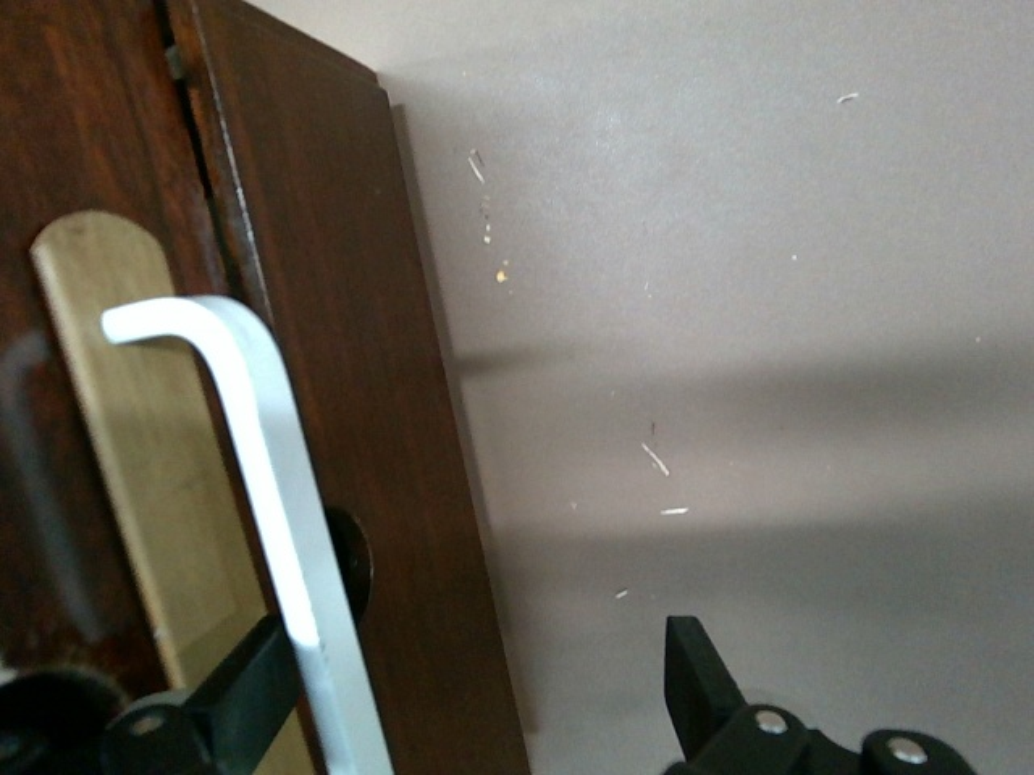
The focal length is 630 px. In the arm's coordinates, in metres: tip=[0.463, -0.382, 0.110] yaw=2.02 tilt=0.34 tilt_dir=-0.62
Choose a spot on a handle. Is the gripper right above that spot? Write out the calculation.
Handle: at (267, 532)
Going straight down, the gripper lands at: (579, 472)
Offset right in the image: about -0.032 m
Offset up in the image: about 0.042 m (measured parallel to the ground, though from here the point appears below the landing spot)
Image right, in the arm's axes = (cos(yaw), sin(yaw)) = (cos(2.02), sin(2.02)) = (-0.434, 0.901)
Image up, in the arm's axes = (-sin(yaw), cos(yaw)) = (-0.901, -0.434)
Move = offset right * image right + offset up * image up = -0.032 * (-0.434, 0.901) + 0.042 * (-0.901, -0.434) = (-0.024, -0.047) m
Goal = tip + move = (0.463, -0.382) + (-0.024, -0.047) = (0.439, -0.429) m
Length of the move = sqrt((-0.024)^2 + (-0.047)^2) = 0.053 m
Lined up (within 0.02 m)? 0.053 >= 0.02, so no
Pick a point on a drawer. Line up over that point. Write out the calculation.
Drawer: at (348, 402)
Going straight down, the gripper lands at: (579, 472)
Offset right in the image: about -0.057 m
Offset up in the image: about 0.050 m
Image right, in the arm's axes = (cos(yaw), sin(yaw)) = (cos(2.02), sin(2.02)) = (-0.434, 0.901)
Image up, in the arm's axes = (-sin(yaw), cos(yaw)) = (-0.901, -0.434)
Move = offset right * image right + offset up * image up = -0.057 * (-0.434, 0.901) + 0.050 * (-0.901, -0.434) = (-0.020, -0.073) m
Goal = tip + move = (0.463, -0.382) + (-0.020, -0.073) = (0.443, -0.455) m
Length of the move = sqrt((-0.020)^2 + (-0.073)^2) = 0.076 m
Lined up to begin with (within 0.02 m)? 0.076 >= 0.02, so no
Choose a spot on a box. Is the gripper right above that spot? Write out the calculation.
Box: at (79, 113)
Going straight down, the gripper lands at: (579, 472)
Offset right in the image: about -0.079 m
Offset up in the image: about 0.128 m
Image right, in the arm's axes = (cos(yaw), sin(yaw)) = (cos(2.02), sin(2.02)) = (-0.434, 0.901)
Image up, in the arm's axes = (-sin(yaw), cos(yaw)) = (-0.901, -0.434)
Move = offset right * image right + offset up * image up = -0.079 * (-0.434, 0.901) + 0.128 * (-0.901, -0.434) = (-0.081, -0.127) m
Goal = tip + move = (0.463, -0.382) + (-0.081, -0.127) = (0.382, -0.509) m
Length of the move = sqrt((-0.081)^2 + (-0.127)^2) = 0.151 m
Lined up (within 0.02 m)? 0.151 >= 0.02, so no
